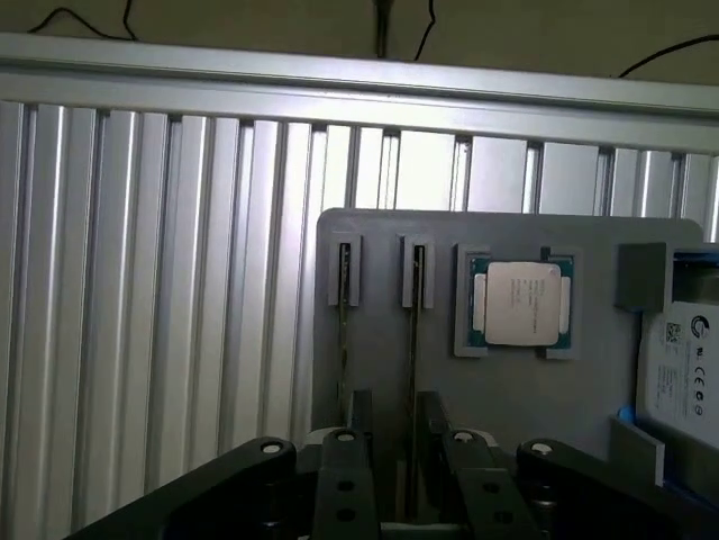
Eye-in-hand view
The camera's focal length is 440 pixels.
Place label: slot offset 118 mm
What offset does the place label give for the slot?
118 mm

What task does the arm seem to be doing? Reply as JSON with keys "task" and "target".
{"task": "picking or placing computer parts", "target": "thin upright board in a slotted grey fixture"}

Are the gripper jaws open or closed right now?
The gripper is open, with a gap between its two fingers.

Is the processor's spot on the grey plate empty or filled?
Filled

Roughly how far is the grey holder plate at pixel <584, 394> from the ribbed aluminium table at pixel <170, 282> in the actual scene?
roughly 0.235 meters

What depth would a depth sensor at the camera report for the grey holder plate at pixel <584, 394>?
roughly 0.236 meters

